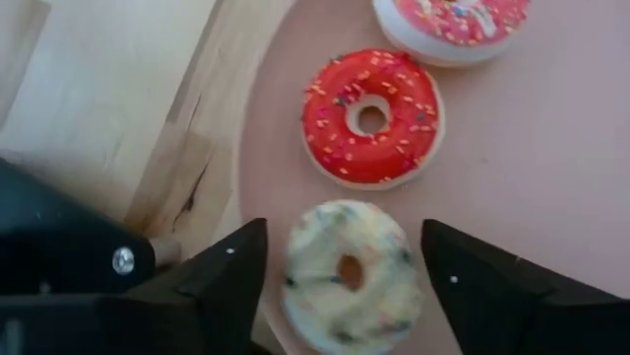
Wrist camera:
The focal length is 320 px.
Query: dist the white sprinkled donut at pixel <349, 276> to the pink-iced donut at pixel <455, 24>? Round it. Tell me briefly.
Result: roughly 3 inches
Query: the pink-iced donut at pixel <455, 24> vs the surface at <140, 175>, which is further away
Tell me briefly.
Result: That would be the surface at <140, 175>.
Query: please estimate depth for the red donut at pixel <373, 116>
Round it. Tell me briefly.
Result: Approximately 4 inches.
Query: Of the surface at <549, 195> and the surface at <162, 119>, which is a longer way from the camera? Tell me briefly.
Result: The surface at <162, 119>, by depth.
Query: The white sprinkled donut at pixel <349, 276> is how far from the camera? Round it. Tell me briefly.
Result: Depth: 4 inches.
